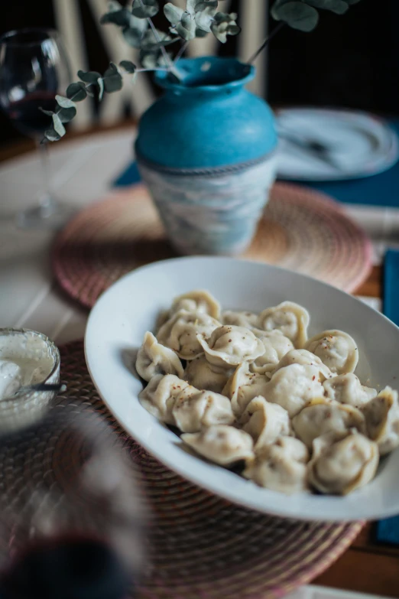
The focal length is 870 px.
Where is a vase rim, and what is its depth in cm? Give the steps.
Location: (207, 75)
Endpoints: (154, 79), (254, 70)
Apparent size = √((254 − 154)² + (79 − 70)²) = 100 px
Real size ≈ 11.4 cm
Depth = focal length × real size / apparent size = 870 × 11.4 / 100 = 99.2 cm
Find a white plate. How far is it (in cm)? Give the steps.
Location: (344, 141)
Endpoints: (280, 143), (397, 146)
Apparent size = √((397 − 280)² + (146 − 143)²) = 117 px
Real size ≈ 17.2 cm
Depth = focal length × real size / apparent size = 870 × 17.2 / 117 = 127.9 cm
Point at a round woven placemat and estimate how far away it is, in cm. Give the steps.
Location: (144, 240)
Endpoints: (55, 245), (364, 236)
Apparent size = √((364 − 55)² + (245 − 236)²) = 309 px
Real size ≈ 39.1 cm
Depth = focal length × real size / apparent size = 870 × 39.1 / 309 = 110.1 cm
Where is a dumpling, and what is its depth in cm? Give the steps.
Location: (326, 420)
Endpoints: (292, 424), (363, 415)
Apparent size = √((363 − 292)² + (424 − 415)²) = 72 px
Real size ≈ 6.2 cm
Depth = focal length × real size / apparent size = 870 × 6.2 / 72 = 74.9 cm
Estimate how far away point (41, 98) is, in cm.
106.2
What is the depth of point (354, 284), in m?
0.998
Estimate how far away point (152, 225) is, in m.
1.146
